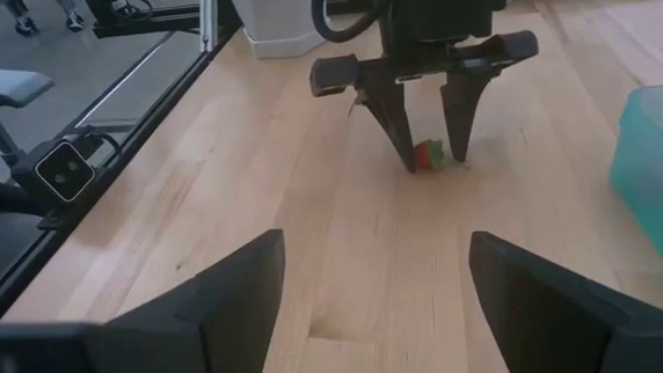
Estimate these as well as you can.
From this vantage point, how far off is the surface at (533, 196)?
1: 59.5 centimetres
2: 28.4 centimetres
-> 2: 28.4 centimetres
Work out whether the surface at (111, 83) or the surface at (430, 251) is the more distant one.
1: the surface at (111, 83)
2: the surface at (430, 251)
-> 1: the surface at (111, 83)
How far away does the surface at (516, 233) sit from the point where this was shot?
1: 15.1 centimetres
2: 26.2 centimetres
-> 2: 26.2 centimetres
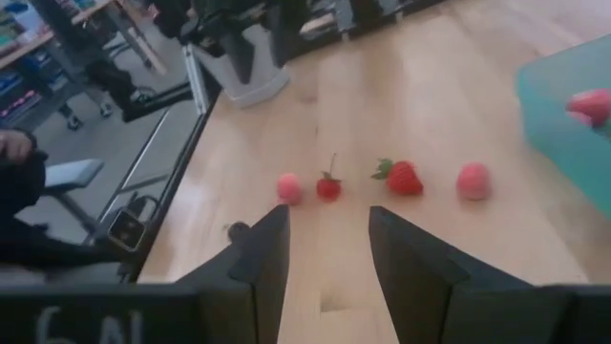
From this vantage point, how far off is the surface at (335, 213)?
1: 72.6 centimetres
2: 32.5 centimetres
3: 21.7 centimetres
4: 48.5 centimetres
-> 2: 32.5 centimetres
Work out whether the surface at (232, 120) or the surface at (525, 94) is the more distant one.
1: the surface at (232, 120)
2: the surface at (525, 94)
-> 1: the surface at (232, 120)
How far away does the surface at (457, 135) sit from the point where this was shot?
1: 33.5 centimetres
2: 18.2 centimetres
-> 1: 33.5 centimetres
